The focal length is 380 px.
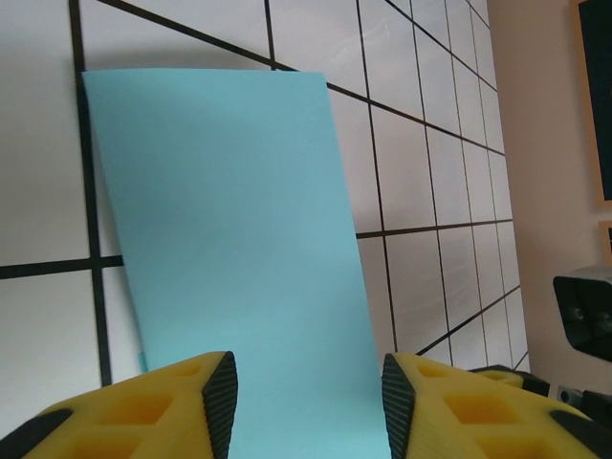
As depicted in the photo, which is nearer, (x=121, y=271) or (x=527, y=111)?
(x=121, y=271)

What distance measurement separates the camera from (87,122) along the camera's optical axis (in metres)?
0.134

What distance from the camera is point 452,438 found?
0.185 feet

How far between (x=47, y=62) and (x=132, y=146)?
0.037 m

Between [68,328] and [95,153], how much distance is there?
61mm

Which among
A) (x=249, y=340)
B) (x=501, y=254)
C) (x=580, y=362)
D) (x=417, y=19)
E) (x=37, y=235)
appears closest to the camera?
(x=37, y=235)

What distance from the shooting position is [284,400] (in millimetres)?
174

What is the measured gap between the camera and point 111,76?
14.1 cm

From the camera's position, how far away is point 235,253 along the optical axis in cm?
16.8

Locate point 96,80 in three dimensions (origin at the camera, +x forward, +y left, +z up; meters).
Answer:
(0.137, 0.076, 0.055)

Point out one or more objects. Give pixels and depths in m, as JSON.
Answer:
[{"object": "paper", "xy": [239, 239], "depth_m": 0.169}]

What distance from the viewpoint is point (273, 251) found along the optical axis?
0.178 metres

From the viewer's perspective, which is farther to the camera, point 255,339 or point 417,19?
point 417,19

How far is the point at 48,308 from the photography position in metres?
0.120

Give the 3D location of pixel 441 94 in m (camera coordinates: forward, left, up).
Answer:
(0.401, -0.146, 0.147)

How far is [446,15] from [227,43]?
36.1 cm

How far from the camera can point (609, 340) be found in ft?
0.589

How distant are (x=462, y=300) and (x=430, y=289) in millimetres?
78
